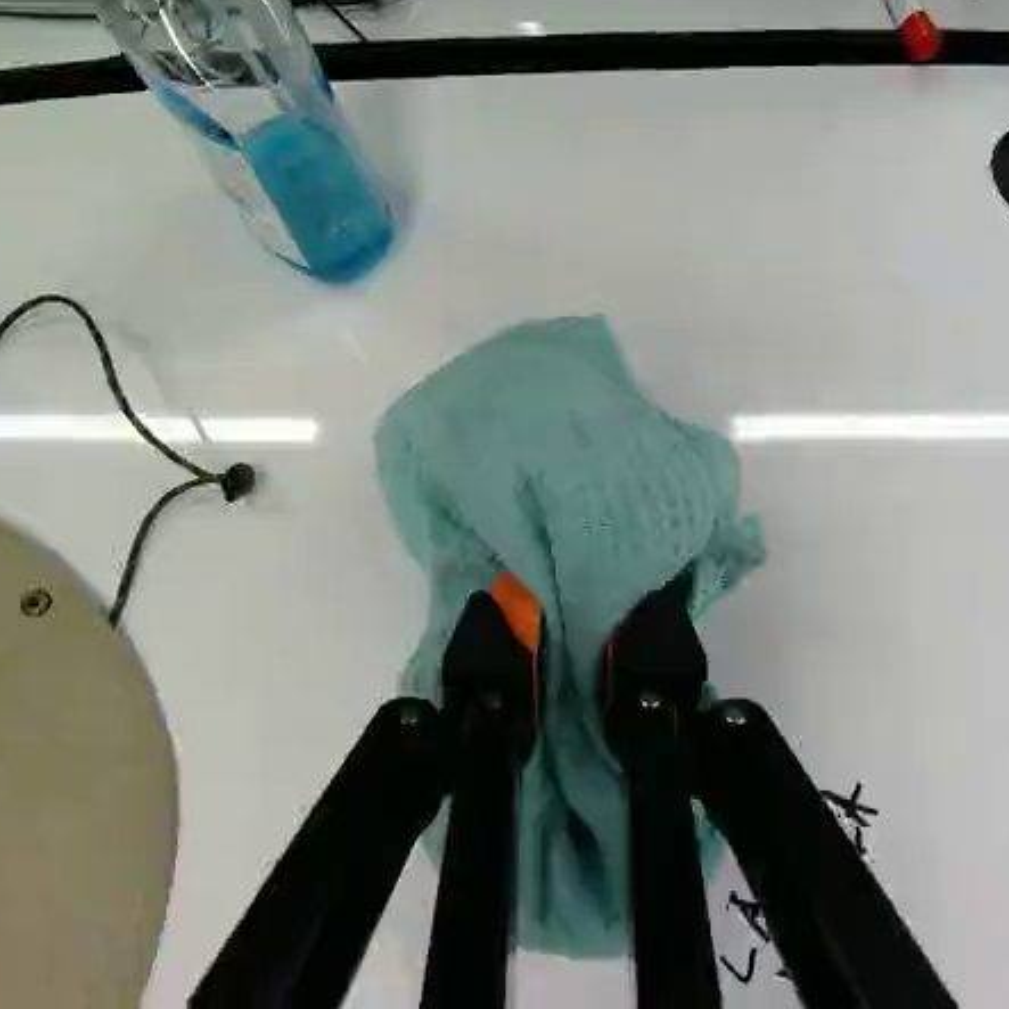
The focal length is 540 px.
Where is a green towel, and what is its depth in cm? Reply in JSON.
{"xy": [561, 449], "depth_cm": 13.9}
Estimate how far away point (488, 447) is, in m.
0.144
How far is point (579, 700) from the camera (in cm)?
13.0
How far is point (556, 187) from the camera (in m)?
0.332
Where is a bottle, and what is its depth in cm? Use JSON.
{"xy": [304, 169], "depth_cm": 24.6}
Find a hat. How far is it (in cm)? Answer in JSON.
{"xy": [69, 725], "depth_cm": 24.4}
